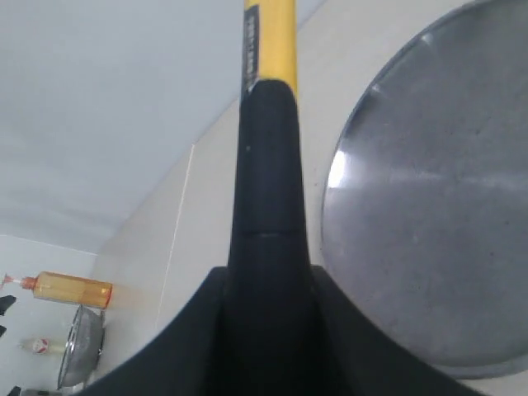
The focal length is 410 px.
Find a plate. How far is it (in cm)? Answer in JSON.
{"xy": [429, 207], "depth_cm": 23.1}
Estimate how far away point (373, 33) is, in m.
0.343
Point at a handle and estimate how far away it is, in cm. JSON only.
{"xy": [269, 165], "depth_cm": 9.3}
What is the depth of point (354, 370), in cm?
6.7
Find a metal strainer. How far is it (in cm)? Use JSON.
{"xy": [78, 355], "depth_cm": 109.1}
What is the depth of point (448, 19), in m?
0.237
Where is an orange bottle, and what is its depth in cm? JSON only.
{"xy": [66, 290], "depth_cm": 126.5}
